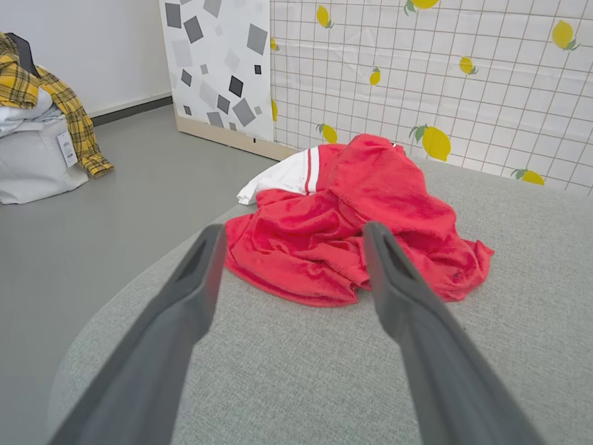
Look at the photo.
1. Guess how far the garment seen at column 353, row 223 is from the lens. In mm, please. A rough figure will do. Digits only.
300
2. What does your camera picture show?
It shows a rumpled red and white cloth item on a grey surface in front of two dark gripper fingers, with lemon-patterned panels behind it.
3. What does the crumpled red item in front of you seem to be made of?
Soft fabric.
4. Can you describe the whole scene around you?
A crumpled red and white piece of fabric lies on a speckled grey surface, with my two dark gripper fingers reaching in from the bottom of the view. Behind it stand low white panels, one with a grid and yellow lemons and another with grey squares. In the background on the left, a yellow and black plaid cloth hangs over a whitish bag or container on a grey floor.
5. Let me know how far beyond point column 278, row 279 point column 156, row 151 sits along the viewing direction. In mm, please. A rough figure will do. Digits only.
1161
